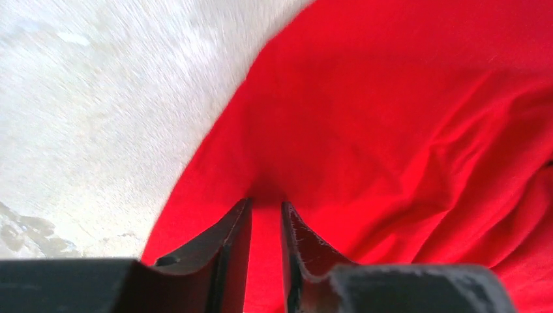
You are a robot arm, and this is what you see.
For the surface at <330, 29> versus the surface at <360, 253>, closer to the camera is the surface at <330, 29>.
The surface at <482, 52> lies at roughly 0.10 m from the camera.
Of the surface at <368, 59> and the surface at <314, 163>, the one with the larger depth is the surface at <314, 163>.
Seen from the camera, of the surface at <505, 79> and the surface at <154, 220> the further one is the surface at <154, 220>.
